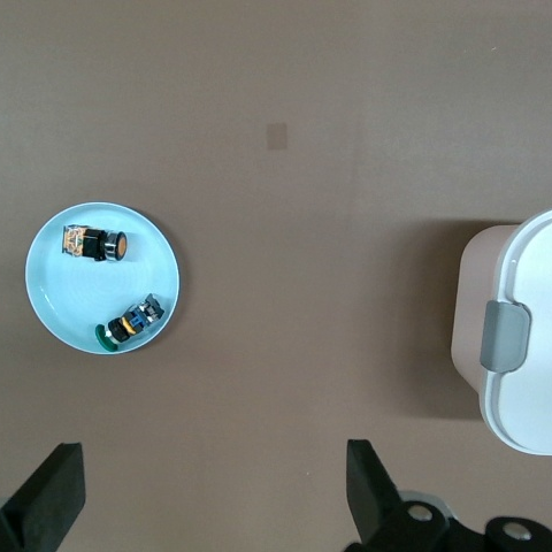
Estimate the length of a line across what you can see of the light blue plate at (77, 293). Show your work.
Actual size ≈ 18.5 cm
Edge pixels: (25, 278), (178, 278)
Apparent size = 178 - 25 = 153 px
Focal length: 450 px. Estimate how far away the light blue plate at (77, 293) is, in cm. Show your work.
Distance = focal length · actual size / apparent size = 450 · 18.5 / 153 = 54.4 cm
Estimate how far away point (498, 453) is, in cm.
58.3
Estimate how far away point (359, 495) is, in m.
0.130
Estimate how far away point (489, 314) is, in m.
0.406
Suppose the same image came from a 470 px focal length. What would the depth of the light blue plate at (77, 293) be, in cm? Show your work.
Distance = focal length · actual size / apparent size = 470 · 18.5 / 153 = 56.8 cm
